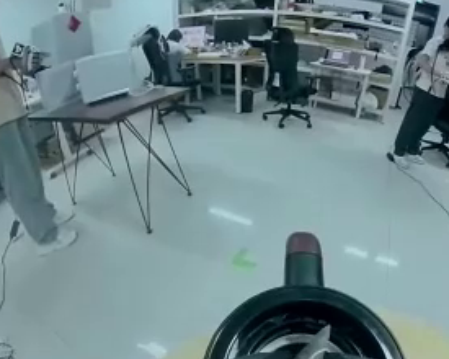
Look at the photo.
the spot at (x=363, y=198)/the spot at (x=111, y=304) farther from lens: The spot at (x=363, y=198).
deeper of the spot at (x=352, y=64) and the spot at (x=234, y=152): The spot at (x=352, y=64).
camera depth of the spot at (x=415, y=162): 2.16 meters.
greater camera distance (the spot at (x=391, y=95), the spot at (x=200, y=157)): The spot at (x=391, y=95).
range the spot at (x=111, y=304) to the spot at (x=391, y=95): 4.17 meters.
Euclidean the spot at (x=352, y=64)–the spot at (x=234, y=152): 2.26 meters.
